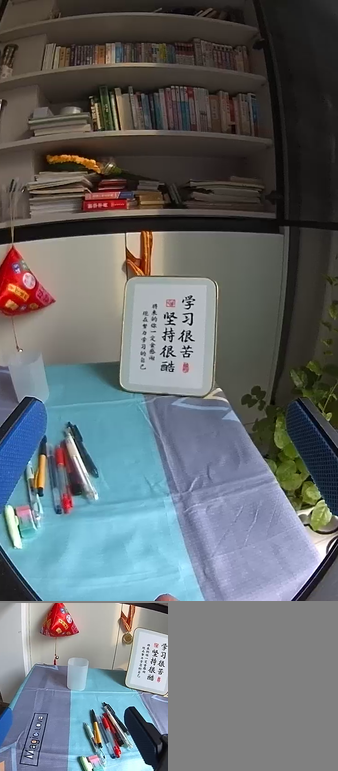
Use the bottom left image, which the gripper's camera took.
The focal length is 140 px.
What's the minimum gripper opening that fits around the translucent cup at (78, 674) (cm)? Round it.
7 cm.
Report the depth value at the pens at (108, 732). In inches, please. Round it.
13 in.
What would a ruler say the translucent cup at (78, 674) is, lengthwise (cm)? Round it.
12 cm.
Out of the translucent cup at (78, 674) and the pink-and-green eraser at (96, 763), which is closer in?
The pink-and-green eraser.
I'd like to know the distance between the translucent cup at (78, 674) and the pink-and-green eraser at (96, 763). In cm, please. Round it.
28 cm.
